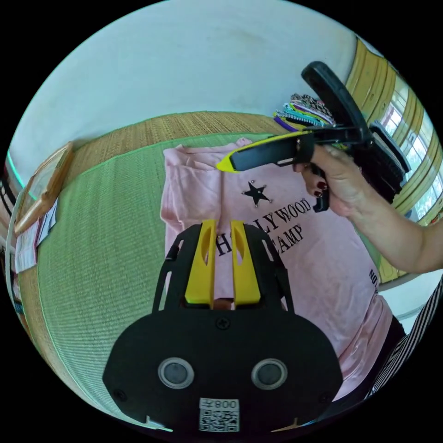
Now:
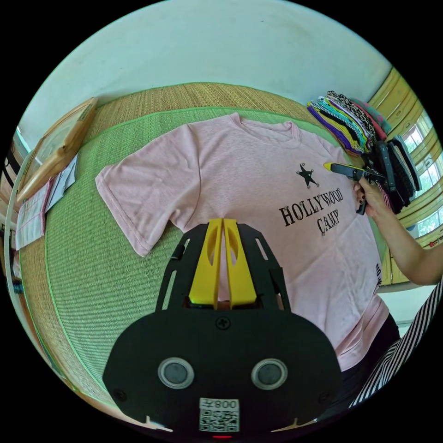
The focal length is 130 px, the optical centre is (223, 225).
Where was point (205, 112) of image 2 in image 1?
[154, 149]
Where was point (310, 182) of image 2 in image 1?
[260, 200]
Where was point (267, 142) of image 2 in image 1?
[210, 168]
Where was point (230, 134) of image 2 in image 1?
[171, 168]
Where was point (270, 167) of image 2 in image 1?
[206, 194]
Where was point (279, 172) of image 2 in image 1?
[217, 198]
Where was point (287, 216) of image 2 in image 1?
[222, 244]
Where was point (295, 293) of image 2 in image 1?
hidden
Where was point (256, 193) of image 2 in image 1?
[185, 226]
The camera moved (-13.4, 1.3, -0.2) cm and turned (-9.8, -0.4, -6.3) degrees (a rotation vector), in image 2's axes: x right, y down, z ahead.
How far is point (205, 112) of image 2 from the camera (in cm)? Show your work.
Same point in image 1: (154, 149)
Lens distortion: too large to triangulate
Depth ≈ 29.7 cm
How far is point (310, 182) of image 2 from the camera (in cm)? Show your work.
Same point in image 1: (260, 200)
Lens distortion: too large to triangulate
Depth ≈ 29.6 cm
